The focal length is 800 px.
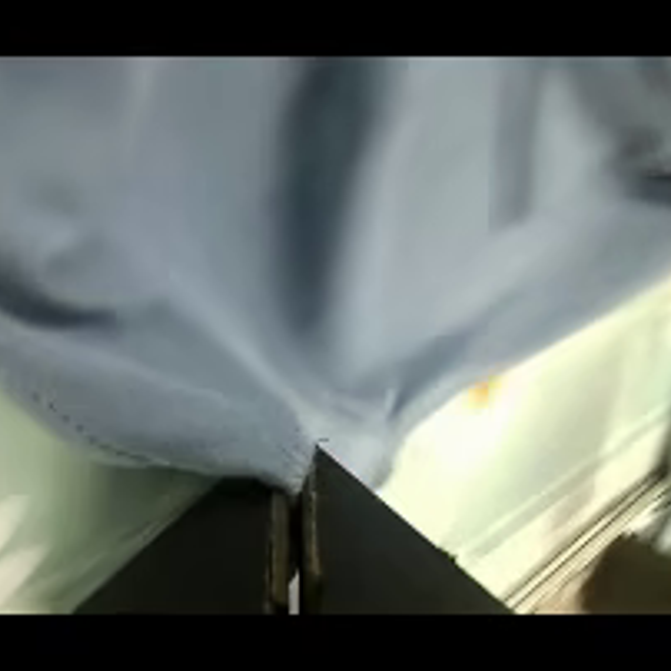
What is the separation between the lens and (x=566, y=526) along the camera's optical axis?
0.604 metres

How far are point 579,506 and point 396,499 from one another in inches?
10.37

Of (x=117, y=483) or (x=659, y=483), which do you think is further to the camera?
(x=659, y=483)

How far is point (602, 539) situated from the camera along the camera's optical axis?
26.14 inches

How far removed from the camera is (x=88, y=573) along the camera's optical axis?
27.0 cm

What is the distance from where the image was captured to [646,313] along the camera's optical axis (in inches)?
23.41

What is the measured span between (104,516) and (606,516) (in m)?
0.506

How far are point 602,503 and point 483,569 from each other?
183 mm

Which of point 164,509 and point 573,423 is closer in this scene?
point 164,509

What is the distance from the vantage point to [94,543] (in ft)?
0.884

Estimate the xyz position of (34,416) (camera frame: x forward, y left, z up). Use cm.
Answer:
(23.7, 9.1, -2.5)

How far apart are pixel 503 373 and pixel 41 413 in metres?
0.283

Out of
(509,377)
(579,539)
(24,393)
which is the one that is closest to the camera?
(24,393)

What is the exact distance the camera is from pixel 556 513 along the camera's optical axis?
1.907 ft

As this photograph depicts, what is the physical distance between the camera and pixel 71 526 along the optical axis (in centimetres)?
26.0

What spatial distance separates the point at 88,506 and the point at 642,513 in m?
0.592

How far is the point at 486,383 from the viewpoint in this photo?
443mm

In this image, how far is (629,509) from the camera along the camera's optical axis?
2.294 feet

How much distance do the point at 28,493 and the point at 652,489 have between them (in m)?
0.630

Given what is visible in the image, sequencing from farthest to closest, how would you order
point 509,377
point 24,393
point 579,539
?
point 579,539 > point 509,377 > point 24,393

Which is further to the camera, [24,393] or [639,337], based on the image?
[639,337]

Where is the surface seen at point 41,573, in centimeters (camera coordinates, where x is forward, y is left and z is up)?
(25.7, 9.6, -7.8)

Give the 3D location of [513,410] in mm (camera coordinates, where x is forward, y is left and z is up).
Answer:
(481, -106, -45)
